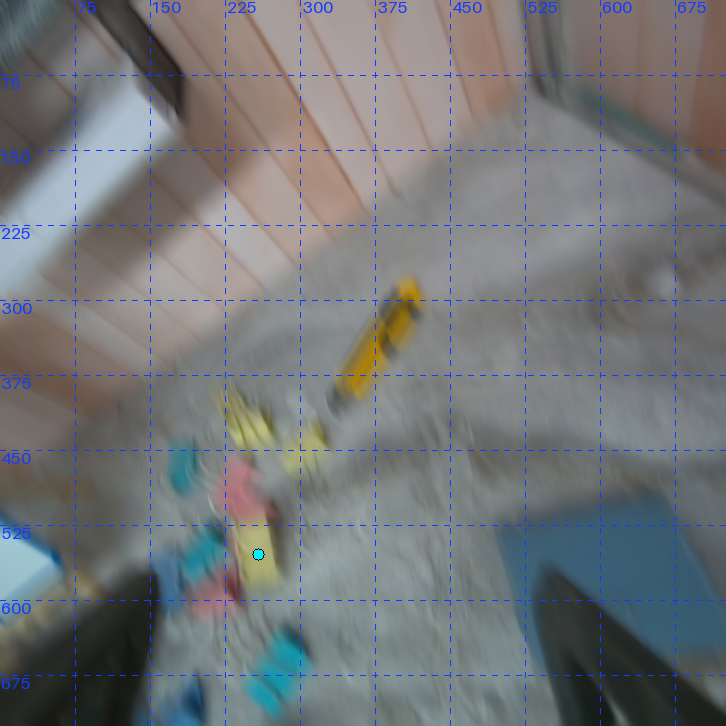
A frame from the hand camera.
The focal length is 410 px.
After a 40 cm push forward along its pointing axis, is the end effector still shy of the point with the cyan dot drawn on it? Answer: Nope
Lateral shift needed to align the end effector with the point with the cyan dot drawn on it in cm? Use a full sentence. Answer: The left/right gap between the gripper fingers and the point with the cyan dot drawn on it measures 8.5 cm to the left.
